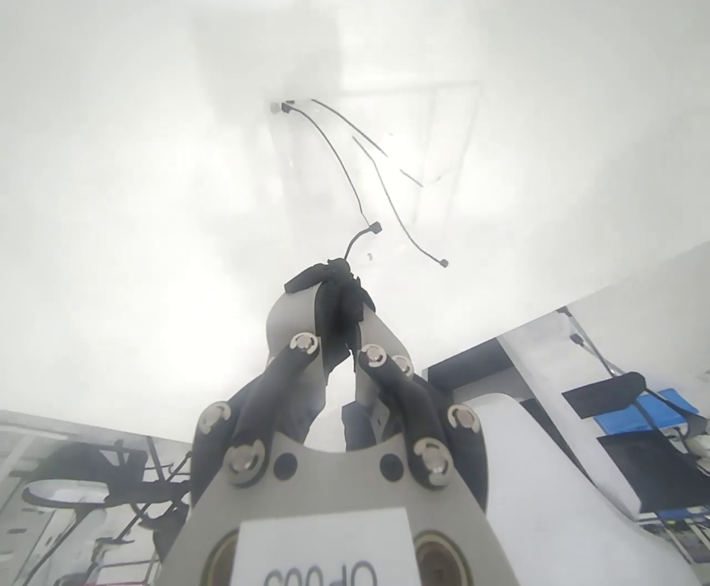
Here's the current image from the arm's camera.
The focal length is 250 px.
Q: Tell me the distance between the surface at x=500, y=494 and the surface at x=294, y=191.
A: approximately 39.0 centimetres
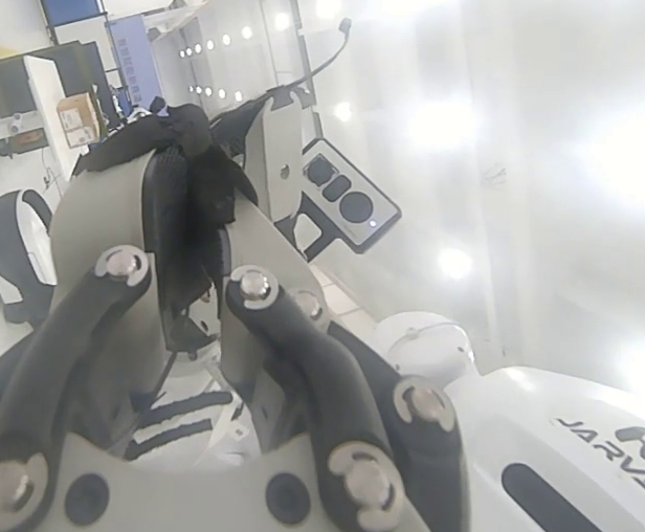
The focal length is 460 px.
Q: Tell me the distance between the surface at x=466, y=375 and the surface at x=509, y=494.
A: approximately 17.4 centimetres
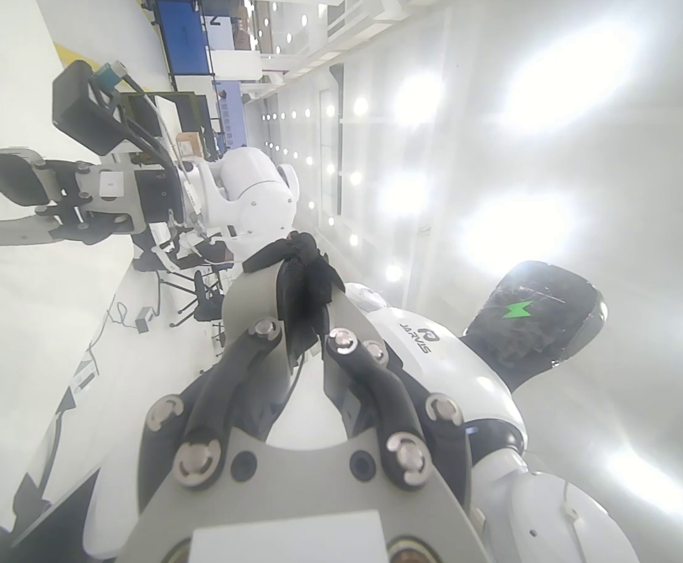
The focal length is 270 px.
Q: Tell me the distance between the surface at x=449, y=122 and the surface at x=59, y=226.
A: approximately 694.9 centimetres
